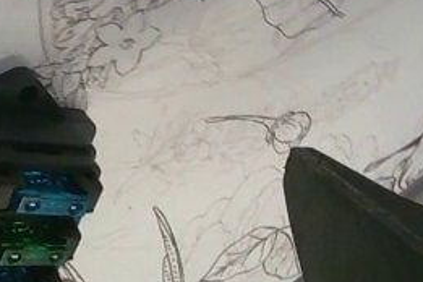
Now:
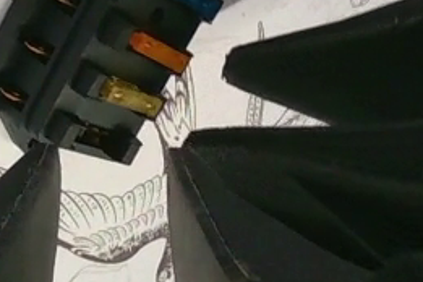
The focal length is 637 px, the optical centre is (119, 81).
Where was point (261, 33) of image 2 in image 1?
[160, 216]
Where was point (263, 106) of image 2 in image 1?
[182, 268]
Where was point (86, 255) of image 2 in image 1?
out of view
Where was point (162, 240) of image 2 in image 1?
out of view
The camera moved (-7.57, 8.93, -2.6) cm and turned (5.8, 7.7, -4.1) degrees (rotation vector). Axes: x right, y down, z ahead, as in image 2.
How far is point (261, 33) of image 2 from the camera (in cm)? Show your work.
In image 1: (160, 216)
Lens distortion: small
Without the rotation = (160, 216) rotated by (-5.8, -7.7, 4.1) degrees = (62, 285)
Disparity in y = 285 − 33 = 252 px
Pixels from centre = 285 − 81 = 204 px
Depth = (focal length × move down − pixels from centre × move ahead) / disparity = (637 × 8.93 − 204 × (-2.6)) / 252 = (5688.41 − (-530.4)) / 252 = 6218.81 / 252 = 24.7 cm
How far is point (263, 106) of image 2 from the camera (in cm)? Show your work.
In image 1: (182, 268)
Lens distortion: small
Without the rotation = (182, 268) rotated by (-5.8, -7.7, 4.1) degrees = (81, 341)
Disparity in y = 341 − 106 = 235 px
Pixels from centre = 341 − 81 = 260 px
Depth = (focal length × move down − pixels from centre × move ahead) / disparity = (637 × 8.93 − 260 × (-2.6)) / 235 = (5688.41 − (-676)) / 235 = 6364.41 / 235 = 27.1 cm
